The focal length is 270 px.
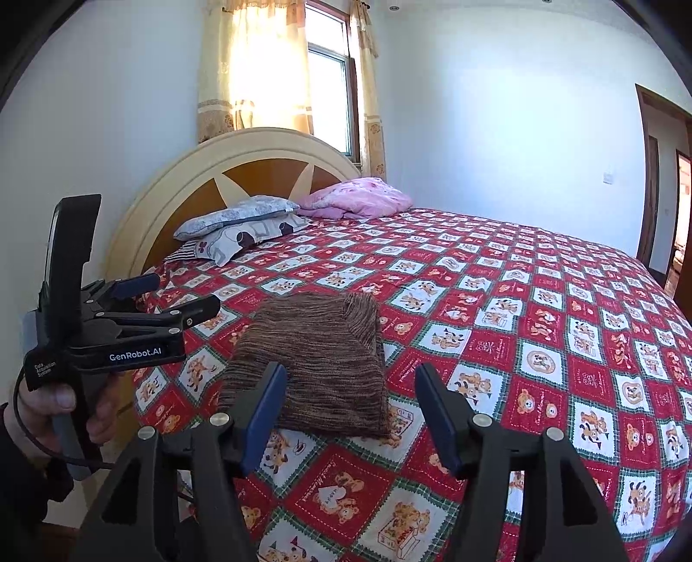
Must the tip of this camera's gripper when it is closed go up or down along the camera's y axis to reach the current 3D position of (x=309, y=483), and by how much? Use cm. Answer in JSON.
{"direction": "down", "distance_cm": 15.8}

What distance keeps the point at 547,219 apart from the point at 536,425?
7.184 ft

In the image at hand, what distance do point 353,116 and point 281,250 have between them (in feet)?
4.971

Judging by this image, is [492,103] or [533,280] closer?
[533,280]

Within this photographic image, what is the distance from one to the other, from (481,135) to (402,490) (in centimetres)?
242.5

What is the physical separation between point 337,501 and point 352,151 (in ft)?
6.908

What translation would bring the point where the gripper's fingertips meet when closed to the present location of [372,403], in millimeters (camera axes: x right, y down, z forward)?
(23, 81, 147)

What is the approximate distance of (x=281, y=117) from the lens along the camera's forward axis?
1.248m

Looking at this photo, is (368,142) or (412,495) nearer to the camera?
(412,495)

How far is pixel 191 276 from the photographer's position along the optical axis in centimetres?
73.2

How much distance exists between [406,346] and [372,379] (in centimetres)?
12.6

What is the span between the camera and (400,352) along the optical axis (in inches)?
15.29

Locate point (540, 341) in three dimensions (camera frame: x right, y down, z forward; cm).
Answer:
(33.0, 7.7, 37.0)

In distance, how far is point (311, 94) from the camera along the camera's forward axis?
130.9 cm

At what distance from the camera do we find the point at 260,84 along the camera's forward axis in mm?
1057

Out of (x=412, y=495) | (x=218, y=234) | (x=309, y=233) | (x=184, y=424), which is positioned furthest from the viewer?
(x=309, y=233)

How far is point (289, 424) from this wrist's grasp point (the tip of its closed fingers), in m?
0.194

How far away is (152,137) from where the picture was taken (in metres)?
0.761

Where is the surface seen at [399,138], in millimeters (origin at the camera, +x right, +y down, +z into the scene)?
(457, -1473, 2122)

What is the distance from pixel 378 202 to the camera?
4.261 ft

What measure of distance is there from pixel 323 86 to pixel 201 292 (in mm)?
1747

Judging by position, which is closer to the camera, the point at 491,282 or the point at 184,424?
the point at 184,424

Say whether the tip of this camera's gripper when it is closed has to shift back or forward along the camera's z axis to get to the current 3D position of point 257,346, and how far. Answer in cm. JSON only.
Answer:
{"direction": "forward", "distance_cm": 14.7}

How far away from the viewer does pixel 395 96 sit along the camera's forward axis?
76.51 inches

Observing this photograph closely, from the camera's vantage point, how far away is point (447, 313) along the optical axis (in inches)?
18.87

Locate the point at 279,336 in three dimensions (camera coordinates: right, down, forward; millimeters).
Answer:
(-83, 46, 301)

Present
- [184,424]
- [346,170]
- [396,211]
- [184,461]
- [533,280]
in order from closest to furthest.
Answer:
1. [184,461]
2. [184,424]
3. [533,280]
4. [396,211]
5. [346,170]
